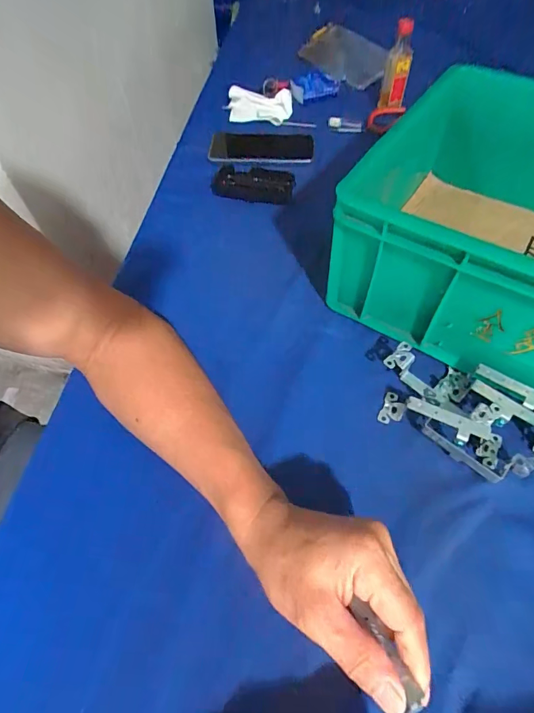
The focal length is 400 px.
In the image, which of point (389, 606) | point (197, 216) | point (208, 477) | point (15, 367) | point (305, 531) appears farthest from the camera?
point (15, 367)

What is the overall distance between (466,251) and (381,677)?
282 mm

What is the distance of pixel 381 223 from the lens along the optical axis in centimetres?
32.2

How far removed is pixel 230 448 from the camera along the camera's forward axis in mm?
305

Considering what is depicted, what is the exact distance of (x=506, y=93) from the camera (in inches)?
17.06

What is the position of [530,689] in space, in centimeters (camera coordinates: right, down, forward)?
(17.3, 21.8, 26.1)

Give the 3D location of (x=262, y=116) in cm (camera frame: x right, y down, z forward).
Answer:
(-0.7, -38.3, 63.3)

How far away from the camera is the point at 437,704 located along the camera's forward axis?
0.261 meters

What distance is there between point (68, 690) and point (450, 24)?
39.54 inches

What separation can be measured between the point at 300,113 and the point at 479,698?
0.706 metres

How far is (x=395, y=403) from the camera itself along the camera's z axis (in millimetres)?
381

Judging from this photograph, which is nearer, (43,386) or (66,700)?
(66,700)

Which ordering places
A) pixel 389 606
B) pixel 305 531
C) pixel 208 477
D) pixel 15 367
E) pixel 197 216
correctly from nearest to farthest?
pixel 389 606 < pixel 305 531 < pixel 208 477 < pixel 197 216 < pixel 15 367

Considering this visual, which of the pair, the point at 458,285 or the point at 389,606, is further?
the point at 458,285

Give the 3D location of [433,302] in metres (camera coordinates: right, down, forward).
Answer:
(0.154, -0.050, 0.368)

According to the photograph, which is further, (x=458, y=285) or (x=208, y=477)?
(x=458, y=285)

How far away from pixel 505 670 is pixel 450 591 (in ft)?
0.171

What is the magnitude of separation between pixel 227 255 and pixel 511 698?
1.783 ft

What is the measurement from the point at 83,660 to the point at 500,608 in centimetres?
33.0

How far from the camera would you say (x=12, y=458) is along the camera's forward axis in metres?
0.459

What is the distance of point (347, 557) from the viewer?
0.234 m

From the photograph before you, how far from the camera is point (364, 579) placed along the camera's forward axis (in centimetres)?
23.0

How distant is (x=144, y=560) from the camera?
0.365 metres
